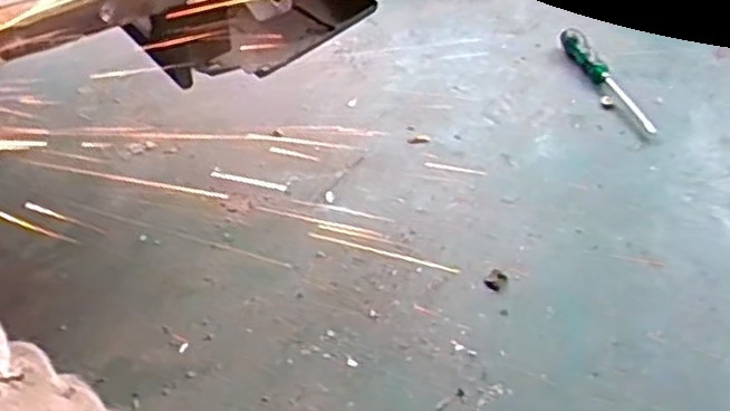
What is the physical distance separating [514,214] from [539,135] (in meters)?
0.186

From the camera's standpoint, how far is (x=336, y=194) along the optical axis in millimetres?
1042

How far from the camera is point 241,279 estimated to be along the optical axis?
92.0cm

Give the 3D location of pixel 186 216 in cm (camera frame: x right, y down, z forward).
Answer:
(-22.8, 1.4, 100.3)

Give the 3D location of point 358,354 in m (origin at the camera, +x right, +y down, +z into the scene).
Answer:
(-0.006, 0.157, 0.826)

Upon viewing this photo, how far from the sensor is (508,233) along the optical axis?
0.959m

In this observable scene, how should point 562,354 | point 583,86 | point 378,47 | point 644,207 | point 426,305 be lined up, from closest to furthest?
point 562,354 → point 426,305 → point 644,207 → point 583,86 → point 378,47

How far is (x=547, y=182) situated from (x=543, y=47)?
36.7 centimetres

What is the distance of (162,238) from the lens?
38.17 inches

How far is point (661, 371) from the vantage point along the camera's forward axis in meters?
0.789

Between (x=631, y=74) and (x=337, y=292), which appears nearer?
(x=337, y=292)

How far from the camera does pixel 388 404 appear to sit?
0.766 m

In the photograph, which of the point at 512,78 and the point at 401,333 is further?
the point at 512,78

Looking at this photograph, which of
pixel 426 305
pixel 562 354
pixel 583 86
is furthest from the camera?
pixel 583 86

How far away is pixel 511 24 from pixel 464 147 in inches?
15.26

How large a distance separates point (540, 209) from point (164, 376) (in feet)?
1.630

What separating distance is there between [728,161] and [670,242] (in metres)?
0.198

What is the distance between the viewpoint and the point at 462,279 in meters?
0.895

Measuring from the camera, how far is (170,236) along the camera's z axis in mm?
975

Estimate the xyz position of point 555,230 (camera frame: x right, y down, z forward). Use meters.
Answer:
(0.233, 0.031, 0.959)

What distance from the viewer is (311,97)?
1229 millimetres

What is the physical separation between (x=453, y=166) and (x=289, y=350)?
1.205ft

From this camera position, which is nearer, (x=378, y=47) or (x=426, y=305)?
(x=426, y=305)
